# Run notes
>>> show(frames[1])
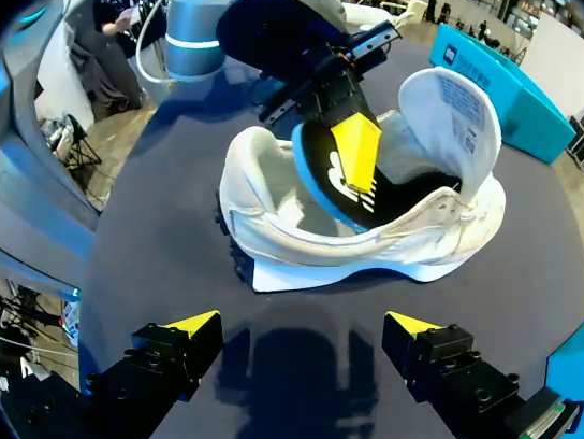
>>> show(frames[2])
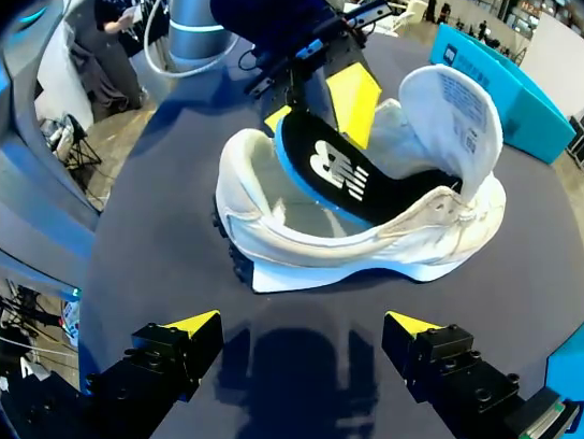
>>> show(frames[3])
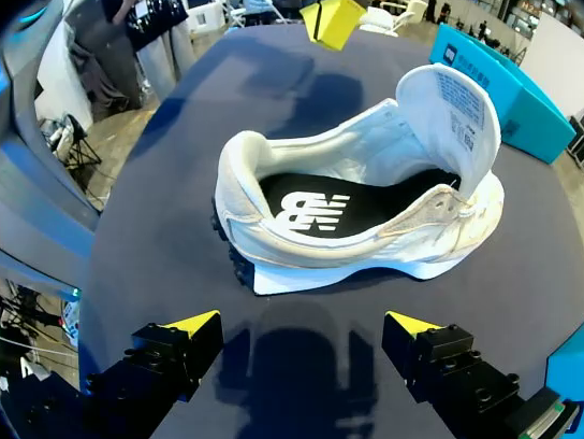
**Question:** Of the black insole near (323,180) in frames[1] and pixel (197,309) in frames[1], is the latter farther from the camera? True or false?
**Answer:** true

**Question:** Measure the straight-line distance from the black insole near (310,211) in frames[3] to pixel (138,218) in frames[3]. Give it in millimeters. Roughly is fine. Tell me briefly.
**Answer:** Around 209 millimetres, point to point.

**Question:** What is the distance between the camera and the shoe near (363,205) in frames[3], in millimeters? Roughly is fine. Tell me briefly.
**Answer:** Approximately 172 millimetres.

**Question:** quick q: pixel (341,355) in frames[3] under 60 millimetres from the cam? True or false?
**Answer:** false

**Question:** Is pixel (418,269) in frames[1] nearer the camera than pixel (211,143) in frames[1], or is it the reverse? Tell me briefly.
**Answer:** Pixel (418,269) in frames[1], it seems.

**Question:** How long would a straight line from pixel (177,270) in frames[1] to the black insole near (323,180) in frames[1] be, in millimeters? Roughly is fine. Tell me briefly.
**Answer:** Straight line: 172 millimetres.

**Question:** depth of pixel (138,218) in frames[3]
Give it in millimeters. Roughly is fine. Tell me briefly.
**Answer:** Pixel (138,218) in frames[3] sits about 228 millimetres away.

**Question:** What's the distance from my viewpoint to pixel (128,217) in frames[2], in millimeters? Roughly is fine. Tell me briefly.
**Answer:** About 231 millimetres from the camera.

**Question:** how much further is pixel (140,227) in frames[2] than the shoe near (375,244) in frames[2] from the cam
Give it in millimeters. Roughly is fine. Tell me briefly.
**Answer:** Around 109 millimetres deeper.

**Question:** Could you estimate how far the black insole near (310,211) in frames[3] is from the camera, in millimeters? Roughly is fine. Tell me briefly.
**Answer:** Depth: 164 millimetres.

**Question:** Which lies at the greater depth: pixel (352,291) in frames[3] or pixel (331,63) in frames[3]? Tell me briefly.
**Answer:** Pixel (331,63) in frames[3] is farther.

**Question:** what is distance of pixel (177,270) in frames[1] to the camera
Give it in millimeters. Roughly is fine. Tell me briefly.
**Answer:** 198 millimetres from the camera.

